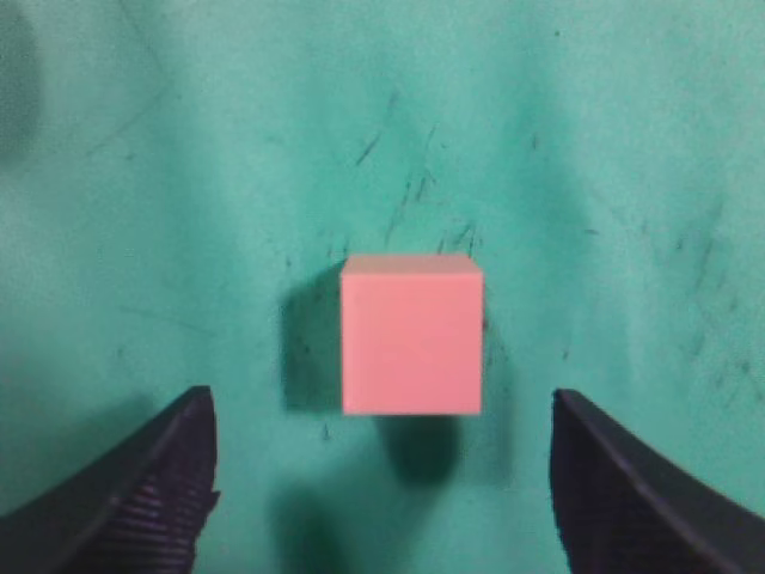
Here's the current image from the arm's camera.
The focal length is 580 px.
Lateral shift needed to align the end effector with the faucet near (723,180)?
Not in frame
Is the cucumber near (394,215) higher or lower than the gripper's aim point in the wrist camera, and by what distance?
Cucumber not found
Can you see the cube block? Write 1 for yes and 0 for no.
1
